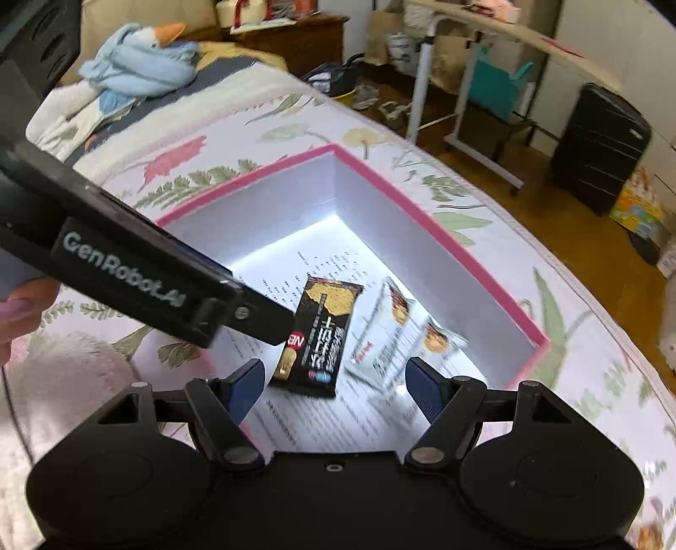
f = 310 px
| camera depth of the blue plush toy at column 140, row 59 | 21.0 inches |
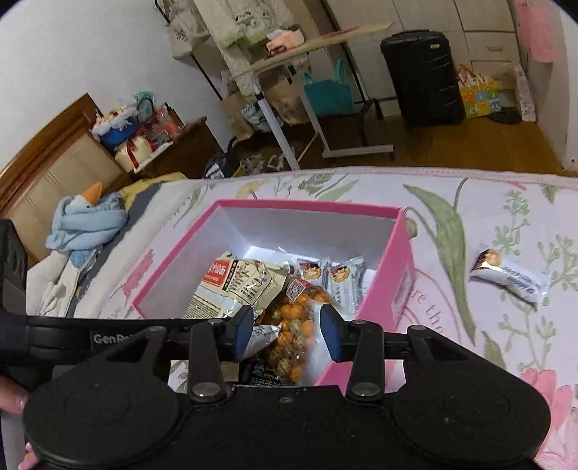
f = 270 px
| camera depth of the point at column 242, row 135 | 67.6 inches |
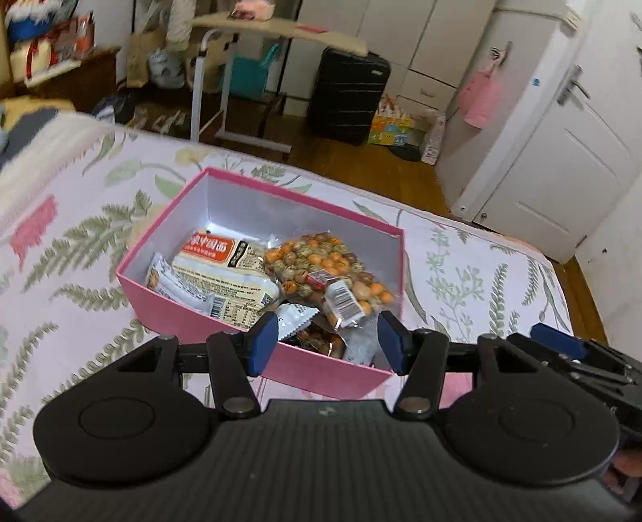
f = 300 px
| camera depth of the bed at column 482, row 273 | 20.9 inches |
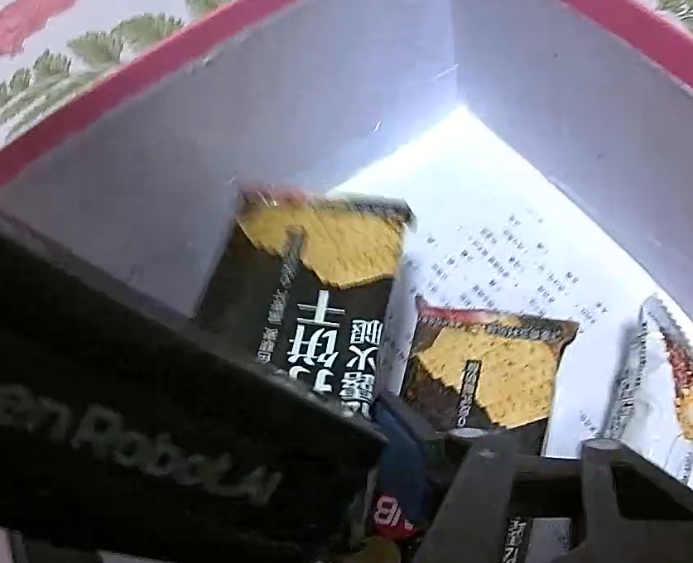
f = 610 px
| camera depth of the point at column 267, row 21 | 8.1 inches |
